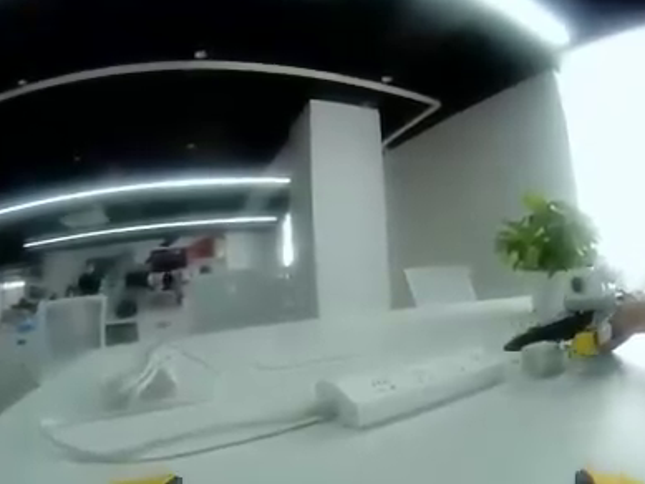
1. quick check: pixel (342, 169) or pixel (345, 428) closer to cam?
It's pixel (345, 428).
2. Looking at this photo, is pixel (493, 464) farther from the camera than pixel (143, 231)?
No.
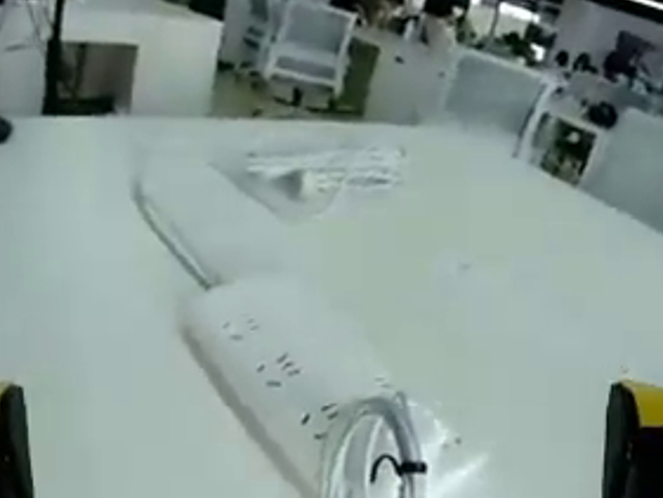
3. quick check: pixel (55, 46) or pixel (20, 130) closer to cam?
It's pixel (20, 130).
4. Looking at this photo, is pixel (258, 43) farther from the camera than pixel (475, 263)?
Yes.
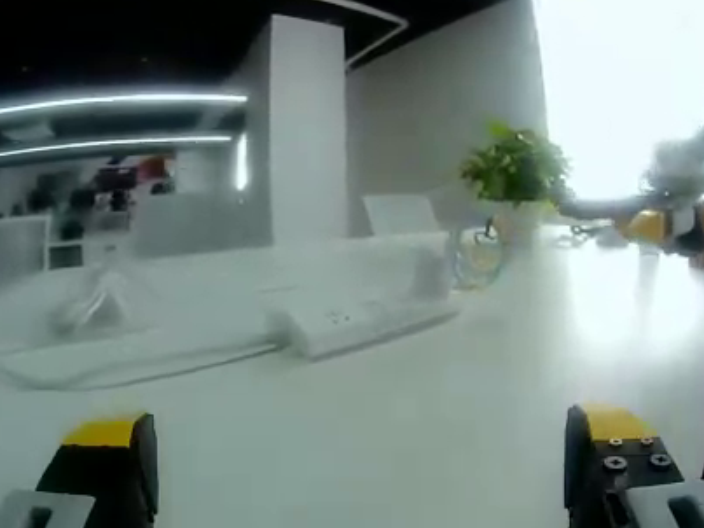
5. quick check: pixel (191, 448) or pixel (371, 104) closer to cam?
It's pixel (191, 448).
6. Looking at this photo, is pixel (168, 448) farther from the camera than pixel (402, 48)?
No.
